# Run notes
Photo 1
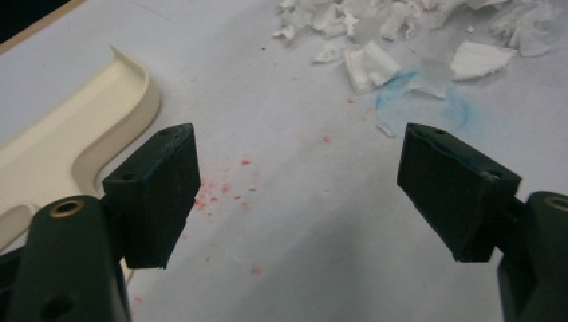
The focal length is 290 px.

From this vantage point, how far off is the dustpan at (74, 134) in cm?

20.9 cm

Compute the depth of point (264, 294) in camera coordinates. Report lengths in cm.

12.4 cm

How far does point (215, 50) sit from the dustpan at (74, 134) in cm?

12.1 cm

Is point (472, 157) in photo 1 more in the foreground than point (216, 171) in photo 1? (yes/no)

Yes

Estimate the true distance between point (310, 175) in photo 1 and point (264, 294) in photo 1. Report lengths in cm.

6.0 cm

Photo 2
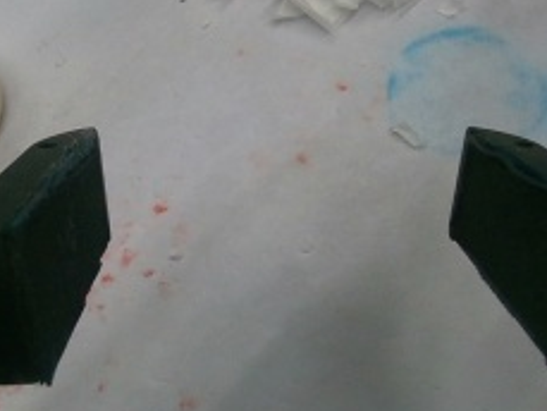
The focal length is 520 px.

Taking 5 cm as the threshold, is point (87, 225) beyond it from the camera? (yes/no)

Yes

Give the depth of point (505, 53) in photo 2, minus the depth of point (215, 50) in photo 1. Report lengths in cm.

-6.8 cm

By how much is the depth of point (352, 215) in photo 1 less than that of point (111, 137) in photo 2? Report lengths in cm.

4.7 cm

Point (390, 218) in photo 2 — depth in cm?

14.2 cm

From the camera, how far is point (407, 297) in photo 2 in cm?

13.1 cm

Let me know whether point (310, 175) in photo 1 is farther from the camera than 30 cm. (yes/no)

No

